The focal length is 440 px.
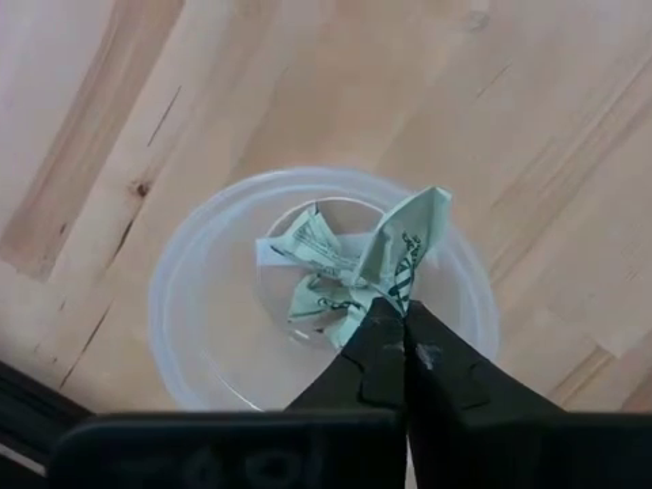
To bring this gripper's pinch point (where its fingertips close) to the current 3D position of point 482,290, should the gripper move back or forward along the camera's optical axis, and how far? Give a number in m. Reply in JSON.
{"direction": "forward", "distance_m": 0.070}

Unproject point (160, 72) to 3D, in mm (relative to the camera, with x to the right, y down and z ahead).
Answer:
(-63, -66, 174)

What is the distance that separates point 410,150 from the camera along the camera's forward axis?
0.550 ft

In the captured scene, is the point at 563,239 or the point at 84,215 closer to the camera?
the point at 563,239

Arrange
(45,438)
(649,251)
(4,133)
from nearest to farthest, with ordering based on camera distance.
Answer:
(649,251) < (4,133) < (45,438)

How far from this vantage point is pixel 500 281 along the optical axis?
17.8cm

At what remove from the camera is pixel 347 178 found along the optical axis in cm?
17.4

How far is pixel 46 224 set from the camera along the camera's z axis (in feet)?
0.659

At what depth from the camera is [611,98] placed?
15.1 cm

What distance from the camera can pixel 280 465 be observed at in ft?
0.120

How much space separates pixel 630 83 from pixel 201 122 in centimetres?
16.1

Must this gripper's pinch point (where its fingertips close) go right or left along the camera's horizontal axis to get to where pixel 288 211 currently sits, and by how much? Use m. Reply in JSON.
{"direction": "left", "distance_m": 0.034}

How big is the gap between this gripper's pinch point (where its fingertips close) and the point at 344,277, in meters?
0.069

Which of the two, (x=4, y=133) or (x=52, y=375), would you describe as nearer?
(x=4, y=133)

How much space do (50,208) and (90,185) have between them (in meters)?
0.022

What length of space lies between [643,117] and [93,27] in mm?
207

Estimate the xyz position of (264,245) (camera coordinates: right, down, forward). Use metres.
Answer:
(-0.025, 0.000, 0.183)

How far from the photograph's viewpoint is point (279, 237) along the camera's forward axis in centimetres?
18.1

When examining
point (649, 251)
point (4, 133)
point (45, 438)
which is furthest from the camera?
point (45, 438)

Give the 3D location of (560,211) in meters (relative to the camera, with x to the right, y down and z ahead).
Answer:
(0.092, -0.013, 0.166)

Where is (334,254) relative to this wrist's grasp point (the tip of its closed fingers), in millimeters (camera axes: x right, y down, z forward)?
(-16, -16, 66)

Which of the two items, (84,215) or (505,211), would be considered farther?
(84,215)

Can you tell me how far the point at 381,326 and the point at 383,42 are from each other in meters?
0.114

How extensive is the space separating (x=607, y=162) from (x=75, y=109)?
20.9 cm

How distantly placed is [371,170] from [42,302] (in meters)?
0.164

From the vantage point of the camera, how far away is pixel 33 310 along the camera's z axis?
216mm

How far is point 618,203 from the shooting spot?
6.34 inches
